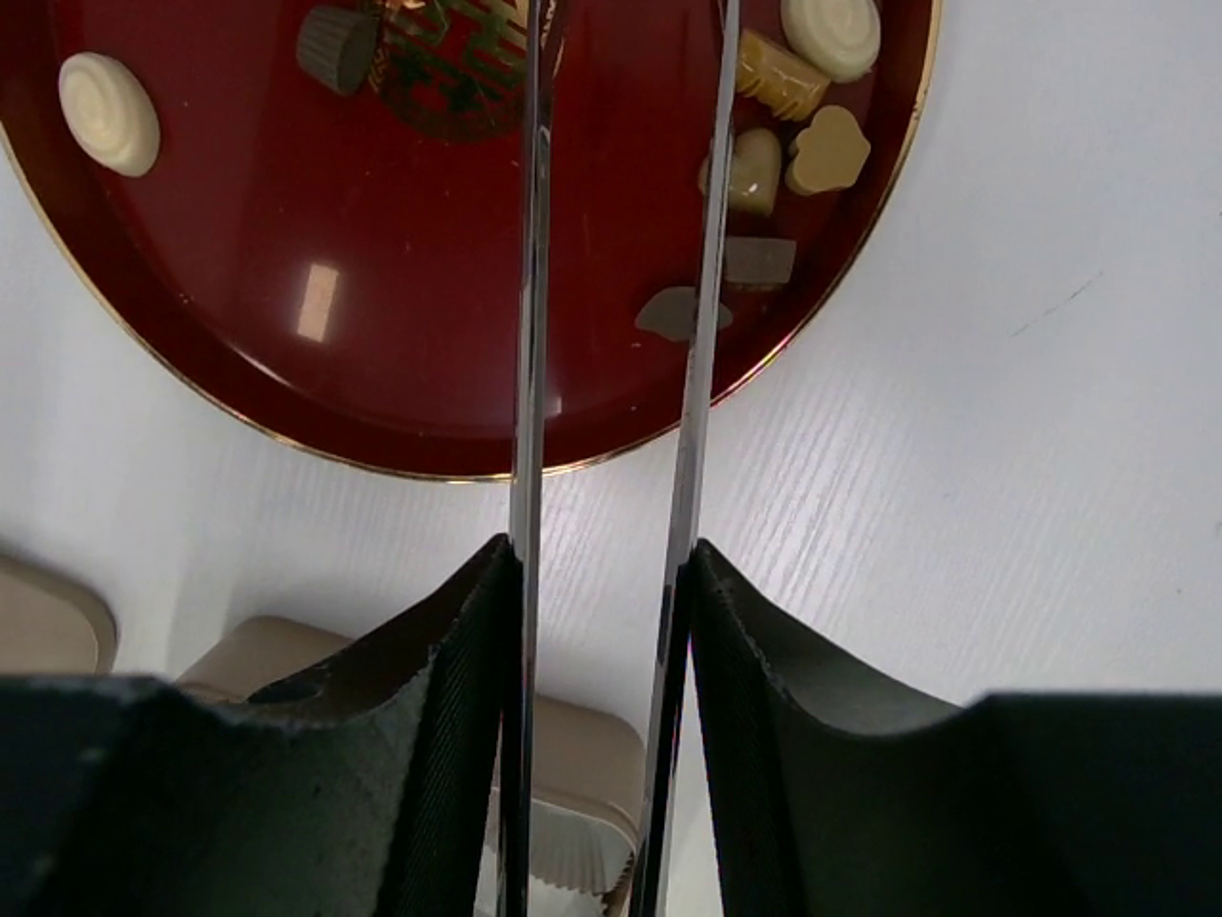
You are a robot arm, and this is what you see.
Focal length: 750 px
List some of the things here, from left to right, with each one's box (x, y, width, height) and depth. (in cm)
- red round tray: [0, 0, 939, 478], 26.8 cm
- beige plastic container: [0, 558, 116, 116], 30.4 cm
- white chocolate candy: [59, 52, 101, 126], 24.5 cm
- beige plastic container: [179, 617, 466, 300], 27.4 cm
- white chocolate candy: [699, 128, 84, 88], 24.4 cm
- white chocolate candy: [785, 105, 86, 92], 23.8 cm

